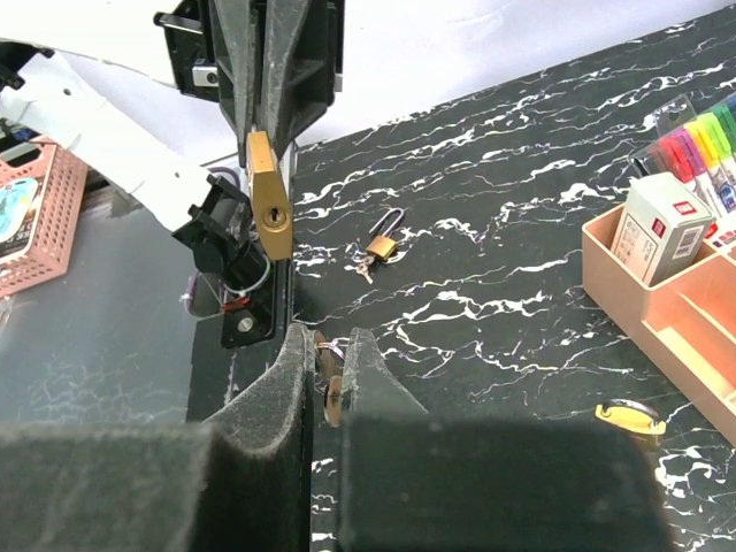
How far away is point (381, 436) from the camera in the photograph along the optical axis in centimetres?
3.3

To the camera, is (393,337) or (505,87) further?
(505,87)

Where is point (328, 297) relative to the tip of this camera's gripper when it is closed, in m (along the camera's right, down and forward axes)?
(-0.038, 0.006, 0.448)

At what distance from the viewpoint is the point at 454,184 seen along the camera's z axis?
643 mm

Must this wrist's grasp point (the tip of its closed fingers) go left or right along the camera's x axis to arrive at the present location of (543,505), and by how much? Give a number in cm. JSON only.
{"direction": "right", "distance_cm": 2.0}

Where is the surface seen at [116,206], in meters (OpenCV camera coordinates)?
(-0.453, -0.125, 0.891)

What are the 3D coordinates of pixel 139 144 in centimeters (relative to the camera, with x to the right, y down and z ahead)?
(-23.0, -13.2, 49.8)

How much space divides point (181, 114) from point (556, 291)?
2.104ft

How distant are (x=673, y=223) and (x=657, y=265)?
0.131ft

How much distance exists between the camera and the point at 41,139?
89.2 cm

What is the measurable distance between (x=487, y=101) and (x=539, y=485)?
2.503ft

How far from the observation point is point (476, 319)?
0.514 meters

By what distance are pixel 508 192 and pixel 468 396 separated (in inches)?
10.48

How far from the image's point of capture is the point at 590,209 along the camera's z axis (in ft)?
1.809

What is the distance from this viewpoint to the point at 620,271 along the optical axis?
407mm

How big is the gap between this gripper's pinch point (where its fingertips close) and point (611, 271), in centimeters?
34.8

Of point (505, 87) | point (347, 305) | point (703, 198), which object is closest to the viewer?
point (703, 198)

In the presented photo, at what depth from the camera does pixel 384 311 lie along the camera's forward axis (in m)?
0.559

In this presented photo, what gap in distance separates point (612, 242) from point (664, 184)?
0.078 metres

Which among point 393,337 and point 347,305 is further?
point 347,305

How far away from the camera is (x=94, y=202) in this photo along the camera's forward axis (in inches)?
36.46

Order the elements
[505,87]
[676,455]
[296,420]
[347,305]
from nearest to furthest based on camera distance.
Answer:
[296,420]
[676,455]
[347,305]
[505,87]

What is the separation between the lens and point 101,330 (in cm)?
69.9

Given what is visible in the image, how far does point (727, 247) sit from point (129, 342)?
0.671 meters

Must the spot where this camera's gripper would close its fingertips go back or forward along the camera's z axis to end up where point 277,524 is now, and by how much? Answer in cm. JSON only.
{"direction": "back", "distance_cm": 9.3}

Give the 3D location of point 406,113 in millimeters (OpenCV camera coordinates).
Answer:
(60, -252, 776)

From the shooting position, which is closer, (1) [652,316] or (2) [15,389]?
(1) [652,316]
